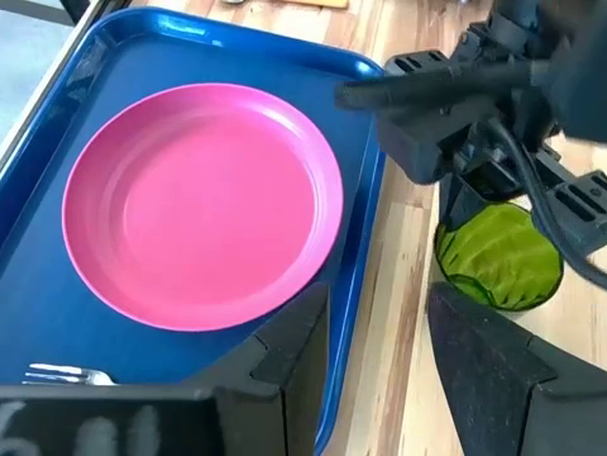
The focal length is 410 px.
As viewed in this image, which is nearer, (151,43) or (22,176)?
(22,176)

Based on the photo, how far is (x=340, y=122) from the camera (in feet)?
1.54

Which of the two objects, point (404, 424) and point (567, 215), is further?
point (404, 424)

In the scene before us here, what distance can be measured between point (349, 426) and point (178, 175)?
0.954 ft

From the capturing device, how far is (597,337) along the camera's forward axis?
374 millimetres

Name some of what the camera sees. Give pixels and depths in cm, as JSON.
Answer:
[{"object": "small fork", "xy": [66, 373], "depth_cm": 36.6}]

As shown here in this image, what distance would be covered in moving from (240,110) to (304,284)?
206 millimetres

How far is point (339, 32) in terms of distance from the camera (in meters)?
0.52

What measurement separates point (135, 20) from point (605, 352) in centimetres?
62.7

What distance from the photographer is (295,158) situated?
43.6 cm

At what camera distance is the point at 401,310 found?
0.39 metres

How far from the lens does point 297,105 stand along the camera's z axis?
47.7cm

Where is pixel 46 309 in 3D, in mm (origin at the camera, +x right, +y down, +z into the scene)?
(-229, 73, 390)

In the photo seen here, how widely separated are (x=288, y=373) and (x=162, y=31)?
1.783ft

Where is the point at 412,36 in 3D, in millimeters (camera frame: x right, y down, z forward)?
(144, -250, 522)

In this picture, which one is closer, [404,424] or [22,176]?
[404,424]

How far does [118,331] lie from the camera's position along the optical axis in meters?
0.38

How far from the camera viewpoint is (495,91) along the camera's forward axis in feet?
0.64
